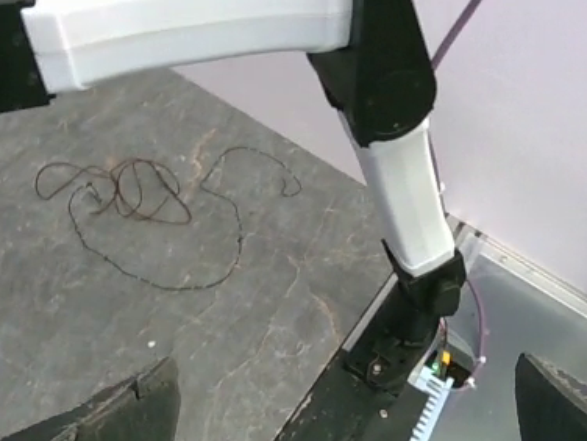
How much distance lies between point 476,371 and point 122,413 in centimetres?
65.5

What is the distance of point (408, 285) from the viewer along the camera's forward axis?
62.1cm

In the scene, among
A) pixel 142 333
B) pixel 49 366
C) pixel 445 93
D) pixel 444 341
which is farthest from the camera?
pixel 445 93

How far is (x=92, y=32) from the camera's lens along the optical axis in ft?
1.11

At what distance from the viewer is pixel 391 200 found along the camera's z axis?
51.7 centimetres

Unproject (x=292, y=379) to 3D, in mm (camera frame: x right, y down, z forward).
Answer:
(0, 161, 614)

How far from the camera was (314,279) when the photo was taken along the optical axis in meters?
0.74

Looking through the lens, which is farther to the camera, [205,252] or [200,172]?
[200,172]

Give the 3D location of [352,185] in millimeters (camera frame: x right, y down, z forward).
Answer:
(90, -52, 935)

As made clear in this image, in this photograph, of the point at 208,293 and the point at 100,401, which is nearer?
the point at 100,401

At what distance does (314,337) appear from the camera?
668 mm

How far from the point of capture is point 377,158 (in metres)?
0.48

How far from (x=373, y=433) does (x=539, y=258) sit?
0.47 metres

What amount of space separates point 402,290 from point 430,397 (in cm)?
12.3

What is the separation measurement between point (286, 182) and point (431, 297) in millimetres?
334

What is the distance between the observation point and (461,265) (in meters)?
0.60

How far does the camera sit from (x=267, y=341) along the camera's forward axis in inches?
25.36

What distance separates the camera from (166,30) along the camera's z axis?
0.35 metres

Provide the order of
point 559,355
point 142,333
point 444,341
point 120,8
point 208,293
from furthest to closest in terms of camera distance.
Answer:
point 559,355 > point 444,341 > point 208,293 > point 142,333 > point 120,8

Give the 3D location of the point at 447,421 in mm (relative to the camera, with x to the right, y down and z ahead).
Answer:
(165, 215, 629)

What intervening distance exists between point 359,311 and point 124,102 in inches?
17.95

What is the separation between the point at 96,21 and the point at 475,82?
2.080ft
